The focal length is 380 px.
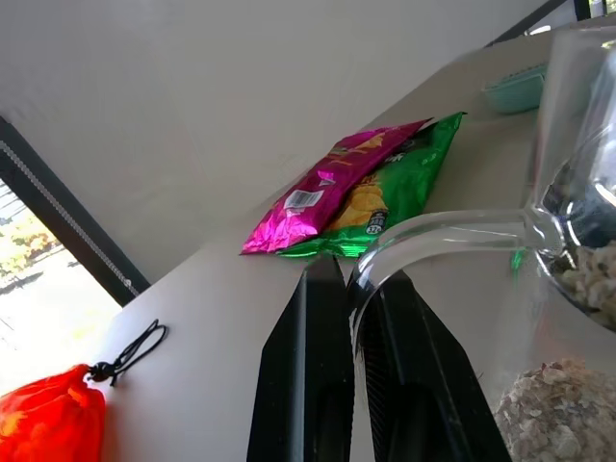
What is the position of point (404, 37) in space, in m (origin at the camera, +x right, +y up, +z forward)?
(0.209, 0.425, 0.819)

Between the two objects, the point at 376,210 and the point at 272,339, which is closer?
the point at 272,339

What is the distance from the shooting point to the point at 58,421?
0.24 m

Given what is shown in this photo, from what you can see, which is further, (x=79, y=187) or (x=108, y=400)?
(x=79, y=187)

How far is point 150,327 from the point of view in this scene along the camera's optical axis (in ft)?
1.27

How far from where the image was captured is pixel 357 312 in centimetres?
7.8

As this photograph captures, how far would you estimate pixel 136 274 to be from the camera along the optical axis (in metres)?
0.62

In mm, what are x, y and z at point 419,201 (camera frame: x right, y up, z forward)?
(92, 26, 316)

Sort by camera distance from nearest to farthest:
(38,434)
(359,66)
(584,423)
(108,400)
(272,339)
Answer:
1. (272,339)
2. (584,423)
3. (38,434)
4. (108,400)
5. (359,66)

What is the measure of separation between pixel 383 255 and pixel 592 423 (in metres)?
0.08

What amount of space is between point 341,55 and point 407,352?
805mm

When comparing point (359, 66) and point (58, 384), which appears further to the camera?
point (359, 66)

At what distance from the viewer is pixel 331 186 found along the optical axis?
1.138 feet

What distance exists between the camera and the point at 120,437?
0.888 feet

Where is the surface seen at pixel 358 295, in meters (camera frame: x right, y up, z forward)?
(0.010, -0.013, 0.078)

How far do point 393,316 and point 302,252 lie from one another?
0.28 metres

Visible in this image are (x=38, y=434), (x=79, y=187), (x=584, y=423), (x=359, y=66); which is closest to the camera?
(x=584, y=423)

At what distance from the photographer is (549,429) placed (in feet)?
0.35

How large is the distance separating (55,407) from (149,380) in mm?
76

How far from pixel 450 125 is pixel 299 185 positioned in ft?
0.52

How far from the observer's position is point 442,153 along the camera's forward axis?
35.2cm

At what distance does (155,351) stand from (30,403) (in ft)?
0.36

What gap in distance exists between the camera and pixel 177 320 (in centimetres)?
38.0
